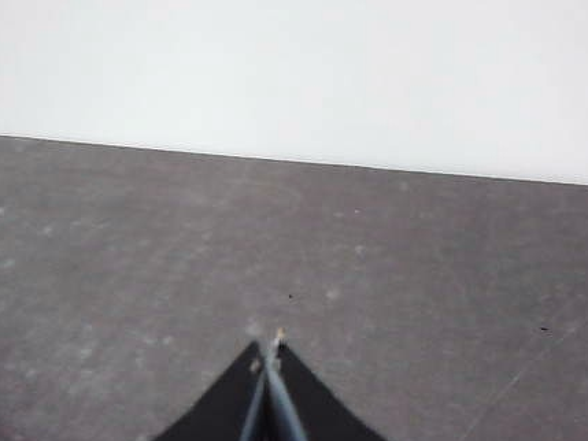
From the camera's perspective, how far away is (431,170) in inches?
31.77

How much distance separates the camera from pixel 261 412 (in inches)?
4.40

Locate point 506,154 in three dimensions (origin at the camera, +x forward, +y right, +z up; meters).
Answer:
(0.780, 0.262, 0.082)

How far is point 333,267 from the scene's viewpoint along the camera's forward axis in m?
0.621

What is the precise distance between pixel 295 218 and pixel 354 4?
256 mm

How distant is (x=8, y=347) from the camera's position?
51.5cm

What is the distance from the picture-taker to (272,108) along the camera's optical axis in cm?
80.3

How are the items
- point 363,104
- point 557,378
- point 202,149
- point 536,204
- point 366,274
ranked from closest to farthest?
point 557,378 < point 366,274 < point 536,204 < point 363,104 < point 202,149

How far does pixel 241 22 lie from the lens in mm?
756

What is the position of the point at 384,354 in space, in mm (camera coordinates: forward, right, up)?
(518, 76, -112)

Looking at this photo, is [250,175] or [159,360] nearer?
[159,360]

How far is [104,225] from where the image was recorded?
0.680m

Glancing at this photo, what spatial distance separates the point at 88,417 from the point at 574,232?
526 millimetres

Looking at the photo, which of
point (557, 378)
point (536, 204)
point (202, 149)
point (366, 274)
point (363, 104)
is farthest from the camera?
point (202, 149)

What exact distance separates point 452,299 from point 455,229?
125 mm

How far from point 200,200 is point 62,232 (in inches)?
6.32

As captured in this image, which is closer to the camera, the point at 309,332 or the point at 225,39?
the point at 309,332

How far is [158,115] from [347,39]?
272 millimetres

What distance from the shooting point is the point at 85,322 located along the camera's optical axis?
54.3 cm

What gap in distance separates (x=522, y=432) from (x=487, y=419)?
0.082 feet

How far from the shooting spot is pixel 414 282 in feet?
1.970

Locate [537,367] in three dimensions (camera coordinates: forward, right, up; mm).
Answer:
(506, 196, -119)

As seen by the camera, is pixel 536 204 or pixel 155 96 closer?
pixel 536 204
